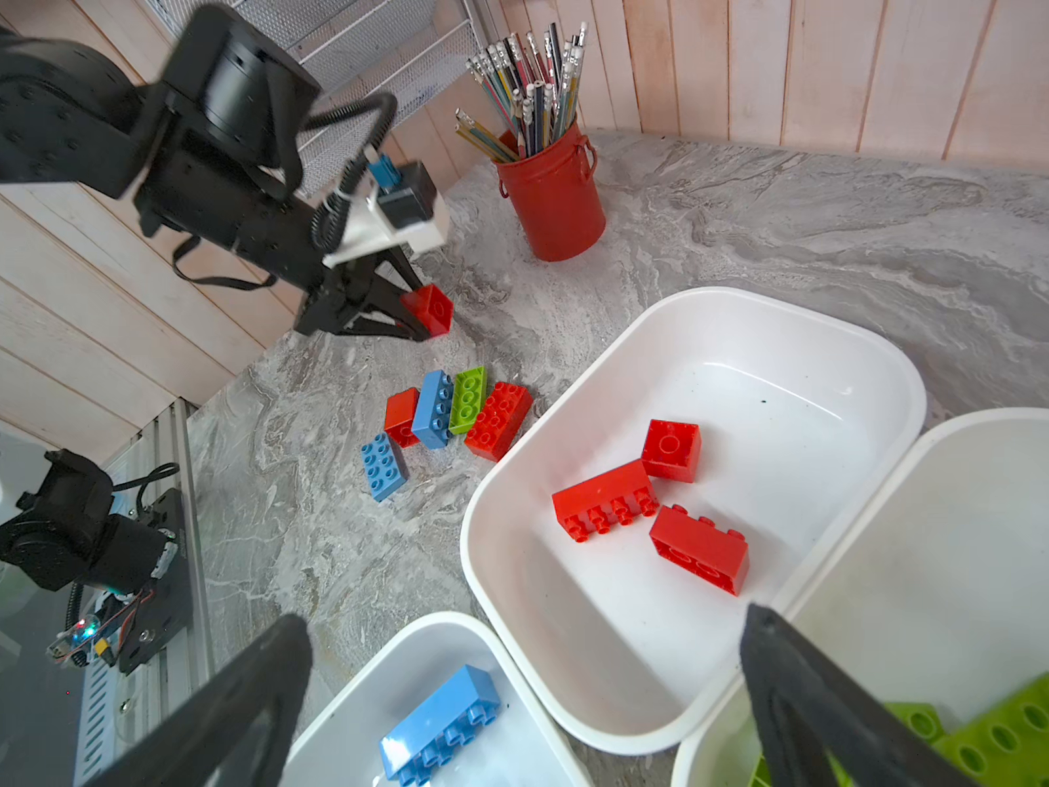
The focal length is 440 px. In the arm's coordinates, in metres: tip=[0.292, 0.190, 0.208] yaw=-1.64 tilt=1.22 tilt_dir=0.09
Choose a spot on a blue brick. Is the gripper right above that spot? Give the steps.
Blue brick: at (464, 706)
Where the gripper would land: (657, 727)
Error right in the image ≈ -0.102 m
Error up in the image ≈ 0.012 m
Image right, in the arm's axes = (cos(yaw), sin(yaw)) = (cos(-1.64), sin(-1.64)) = (-0.069, -0.998)
Image up, in the arm's axes = (-sin(yaw), cos(yaw)) = (0.998, -0.069)
Move = error right × image right + error up × image up = -0.102 × (-0.069, -0.998) + 0.012 × (0.998, -0.069) = (0.019, 0.101) m
Goal = tip + move = (0.292, 0.190) + (0.019, 0.101) = (0.311, 0.291) m
Length of the move = √(0.019² + 0.101²) = 0.103 m
Lined up (within 0.02 m)? 0.103 ≥ 0.02, so no
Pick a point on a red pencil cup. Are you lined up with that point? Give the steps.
Red pencil cup: at (547, 184)
Where the gripper would land: (657, 727)
Error right in the image ≈ -0.012 m
Error up in the image ≈ 0.404 m
Image right, in the arm's axes = (cos(yaw), sin(yaw)) = (cos(-1.64), sin(-1.64)) = (-0.069, -0.998)
Image up, in the arm's axes = (-sin(yaw), cos(yaw)) = (0.998, -0.069)
Move = error right × image right + error up × image up = -0.012 × (-0.069, -0.998) + 0.404 × (0.998, -0.069) = (0.404, -0.016) m
Goal = tip + move = (0.292, 0.190) + (0.404, -0.016) = (0.696, 0.174) m
Length of the move = √(0.404² + (-0.016)²) = 0.404 m
Lined up (within 0.02 m)? 0.404 ≥ 0.02, so no
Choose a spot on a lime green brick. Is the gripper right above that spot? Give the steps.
Lime green brick: at (468, 381)
Where the gripper would land: (657, 727)
Error right in the image ≈ -0.128 m
Error up in the image ≈ 0.263 m
Image right, in the arm's axes = (cos(yaw), sin(yaw)) = (cos(-1.64), sin(-1.64)) = (-0.069, -0.998)
Image up, in the arm's axes = (-sin(yaw), cos(yaw)) = (0.998, -0.069)
Move = error right × image right + error up × image up = -0.128 × (-0.069, -0.998) + 0.263 × (0.998, -0.069) = (0.271, 0.110) m
Goal = tip + move = (0.292, 0.190) + (0.271, 0.110) = (0.563, 0.300) m
Length of the move = √(0.271² + 0.110²) = 0.292 m
Lined up (within 0.02 m)? 0.292 ≥ 0.02, so no
